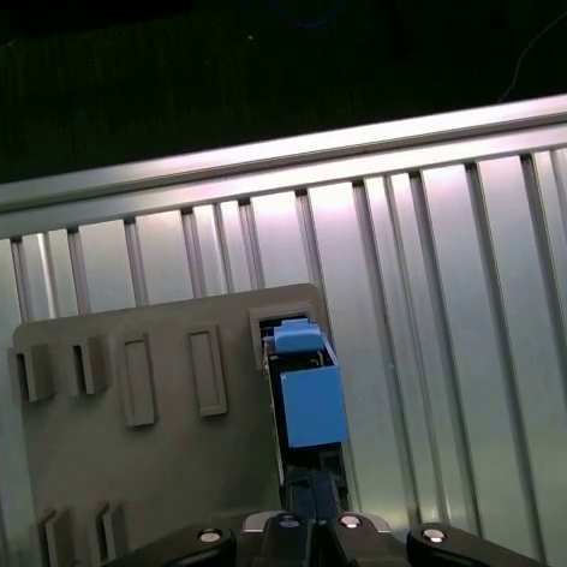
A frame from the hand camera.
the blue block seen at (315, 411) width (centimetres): 2.0
